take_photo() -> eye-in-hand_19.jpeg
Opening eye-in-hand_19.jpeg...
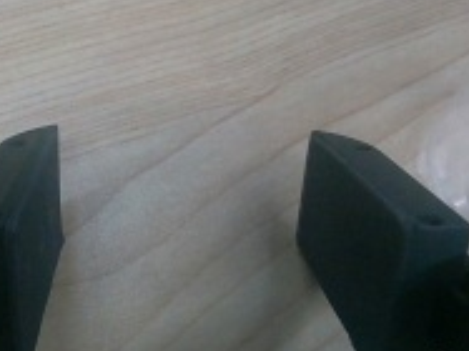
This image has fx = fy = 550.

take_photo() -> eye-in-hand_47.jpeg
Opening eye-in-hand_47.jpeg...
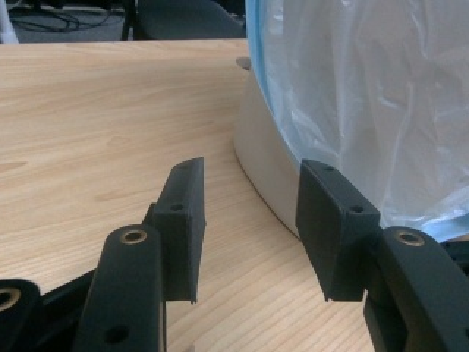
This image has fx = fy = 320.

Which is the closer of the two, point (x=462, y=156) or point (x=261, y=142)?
point (x=462, y=156)
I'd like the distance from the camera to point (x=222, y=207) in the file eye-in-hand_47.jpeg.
25.4cm
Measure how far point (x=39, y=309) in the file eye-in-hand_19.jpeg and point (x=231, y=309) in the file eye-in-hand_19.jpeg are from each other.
4.0cm
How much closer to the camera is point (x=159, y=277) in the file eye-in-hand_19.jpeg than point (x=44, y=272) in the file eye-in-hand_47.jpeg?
7.6cm
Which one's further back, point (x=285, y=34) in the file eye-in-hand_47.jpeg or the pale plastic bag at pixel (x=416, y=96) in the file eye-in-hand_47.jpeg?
point (x=285, y=34) in the file eye-in-hand_47.jpeg
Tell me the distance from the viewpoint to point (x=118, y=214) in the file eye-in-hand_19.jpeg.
11.1cm
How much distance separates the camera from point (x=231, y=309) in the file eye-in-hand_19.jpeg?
10.6cm
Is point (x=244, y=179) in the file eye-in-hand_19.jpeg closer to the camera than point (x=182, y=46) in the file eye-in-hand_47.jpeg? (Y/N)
Y
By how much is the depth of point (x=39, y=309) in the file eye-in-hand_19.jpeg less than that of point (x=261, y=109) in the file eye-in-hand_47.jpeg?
16.3cm
